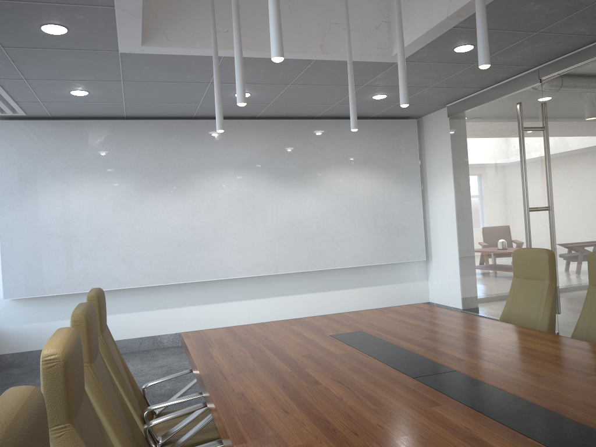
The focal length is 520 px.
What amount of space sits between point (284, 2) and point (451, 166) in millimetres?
4313

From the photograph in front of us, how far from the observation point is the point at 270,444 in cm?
198

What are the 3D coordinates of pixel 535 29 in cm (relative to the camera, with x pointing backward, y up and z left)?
(-509, 191, -234)

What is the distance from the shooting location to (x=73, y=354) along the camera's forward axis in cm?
172

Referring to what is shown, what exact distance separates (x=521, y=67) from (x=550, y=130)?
859mm

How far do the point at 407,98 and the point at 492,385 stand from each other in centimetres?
242

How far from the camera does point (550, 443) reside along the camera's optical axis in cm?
183

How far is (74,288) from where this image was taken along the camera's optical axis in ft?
24.1

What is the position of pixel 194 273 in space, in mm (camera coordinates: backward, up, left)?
(-7847, -765, 1571)

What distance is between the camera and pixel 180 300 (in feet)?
26.2

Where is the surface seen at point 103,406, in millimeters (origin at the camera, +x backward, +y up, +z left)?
(-2363, -838, 889)

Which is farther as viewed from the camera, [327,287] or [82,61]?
[327,287]

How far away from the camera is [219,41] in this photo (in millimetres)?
5032

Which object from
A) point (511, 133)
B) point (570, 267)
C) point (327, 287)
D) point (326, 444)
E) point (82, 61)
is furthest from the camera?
point (327, 287)

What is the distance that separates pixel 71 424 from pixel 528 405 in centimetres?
180

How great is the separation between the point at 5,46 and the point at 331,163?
201 inches

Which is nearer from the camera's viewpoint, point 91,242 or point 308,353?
point 308,353

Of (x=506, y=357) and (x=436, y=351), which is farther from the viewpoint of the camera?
(x=436, y=351)

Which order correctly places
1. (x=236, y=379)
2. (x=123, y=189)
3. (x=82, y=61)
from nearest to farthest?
(x=236, y=379), (x=82, y=61), (x=123, y=189)

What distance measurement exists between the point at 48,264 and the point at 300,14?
4864 millimetres

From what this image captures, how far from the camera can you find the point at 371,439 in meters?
1.97

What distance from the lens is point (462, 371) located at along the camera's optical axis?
2752 mm

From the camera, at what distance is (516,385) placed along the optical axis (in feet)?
8.09
